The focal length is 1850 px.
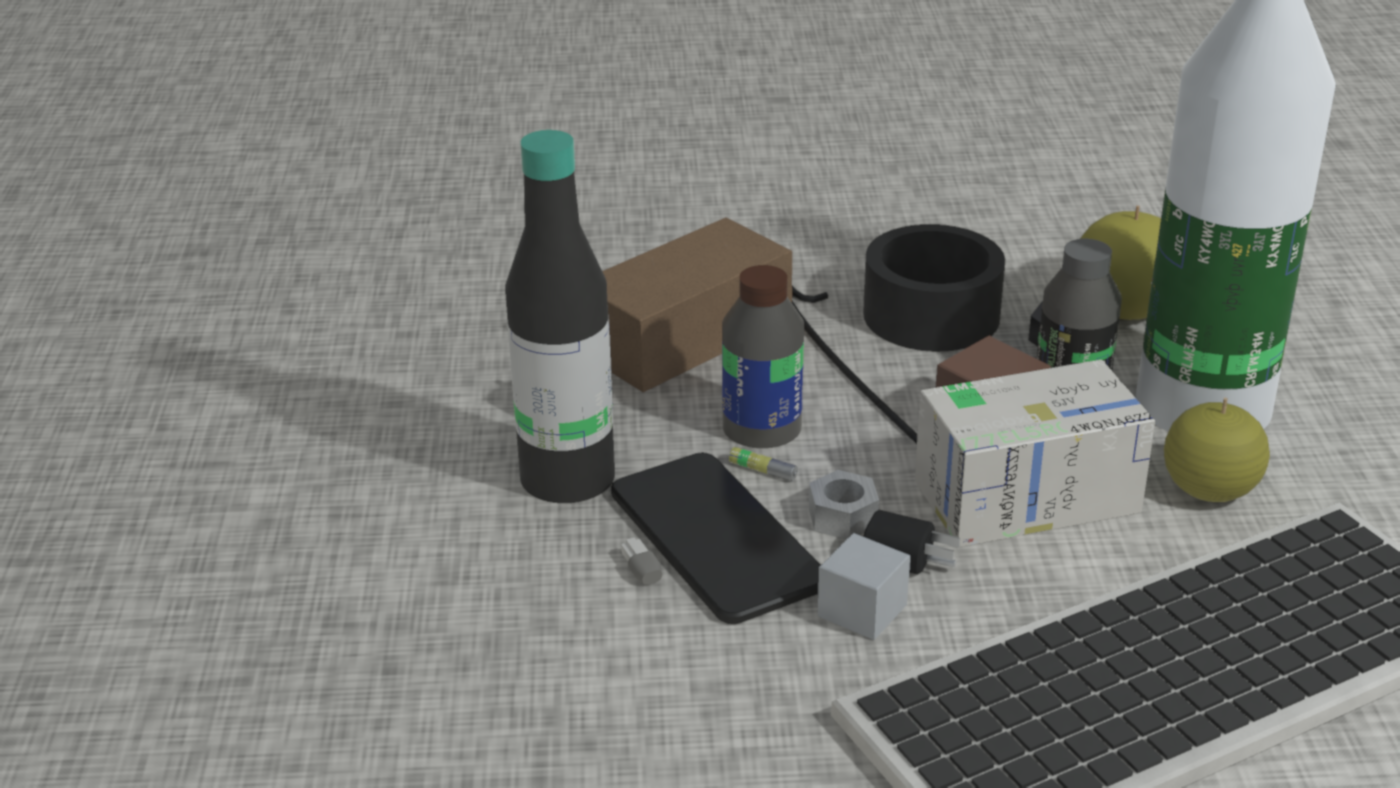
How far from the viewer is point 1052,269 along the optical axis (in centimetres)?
137.8

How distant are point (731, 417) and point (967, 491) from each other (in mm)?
178

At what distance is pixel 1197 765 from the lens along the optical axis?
932mm

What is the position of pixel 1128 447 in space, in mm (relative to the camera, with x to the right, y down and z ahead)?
(253, 32, 1096)

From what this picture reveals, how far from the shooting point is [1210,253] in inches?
44.14

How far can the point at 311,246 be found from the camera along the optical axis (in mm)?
1420

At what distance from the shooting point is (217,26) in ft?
5.874

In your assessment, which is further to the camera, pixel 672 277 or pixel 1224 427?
pixel 672 277

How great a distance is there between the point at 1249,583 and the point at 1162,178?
54.0cm

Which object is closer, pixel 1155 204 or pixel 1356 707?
pixel 1356 707

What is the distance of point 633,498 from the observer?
113.2 cm

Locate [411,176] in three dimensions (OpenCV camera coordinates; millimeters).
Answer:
(-236, -178, 1518)

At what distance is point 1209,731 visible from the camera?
0.946 m

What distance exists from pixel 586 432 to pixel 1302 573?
42.3 cm

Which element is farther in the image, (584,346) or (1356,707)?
(584,346)

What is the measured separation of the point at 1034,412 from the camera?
3.601 feet

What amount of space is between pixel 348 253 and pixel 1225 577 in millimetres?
703
